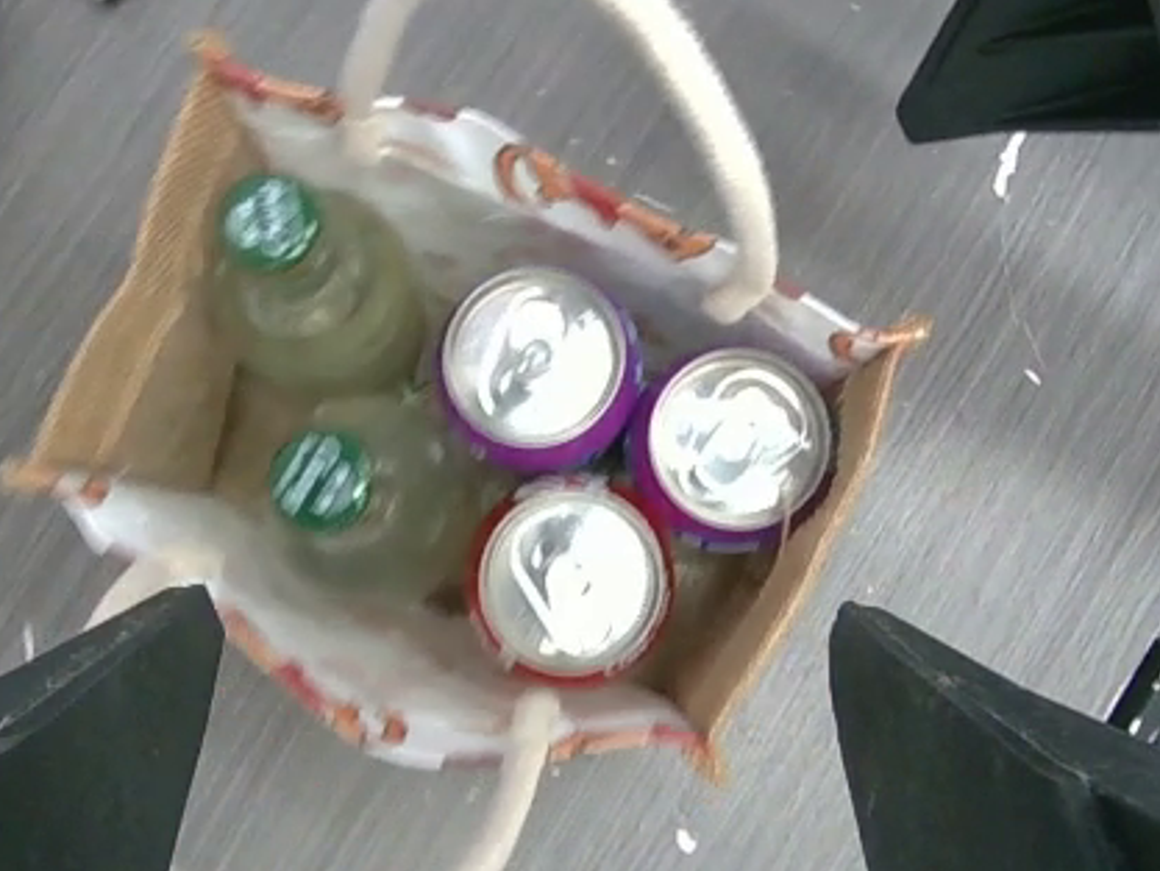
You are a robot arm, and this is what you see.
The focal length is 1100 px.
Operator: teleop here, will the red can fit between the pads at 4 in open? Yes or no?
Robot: Yes
